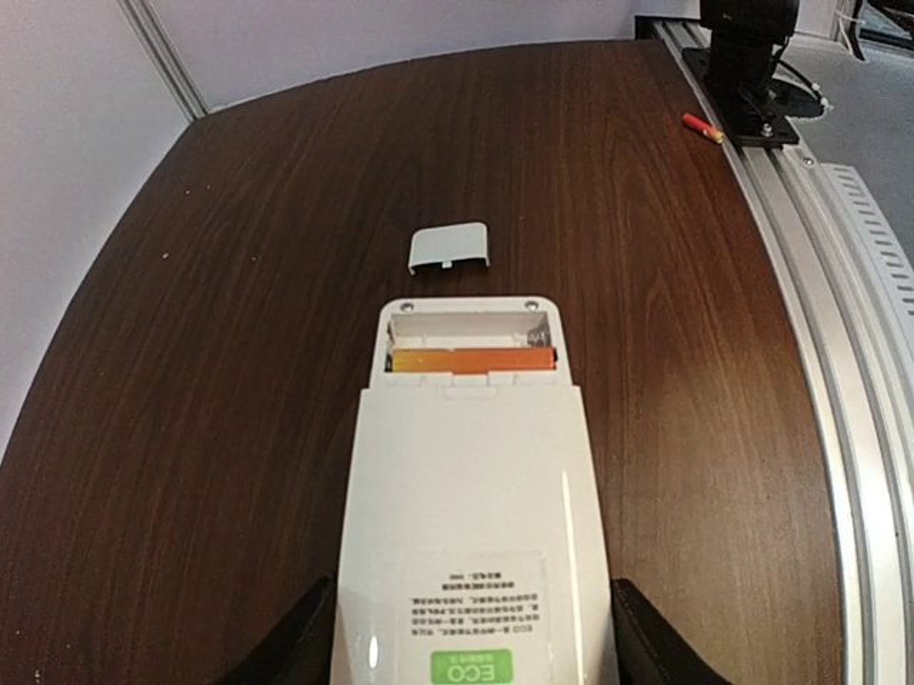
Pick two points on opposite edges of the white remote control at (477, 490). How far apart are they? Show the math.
Actual size ≈ 5.4 cm
Endpoints: (347, 490), (596, 490)
Size in pixels = 596 - 347 = 249 px
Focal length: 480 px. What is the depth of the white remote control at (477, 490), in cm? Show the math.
Depth = focal length · actual size / size in pixels = 480 · 5.4 / 249 = 10.4 cm
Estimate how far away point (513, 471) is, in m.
0.10
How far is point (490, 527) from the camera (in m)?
0.09
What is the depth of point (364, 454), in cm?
10.5
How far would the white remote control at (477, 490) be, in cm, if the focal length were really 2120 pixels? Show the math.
Depth = focal length · actual size / size in pixels = 2120 · 5.4 / 249 = 46.0 cm
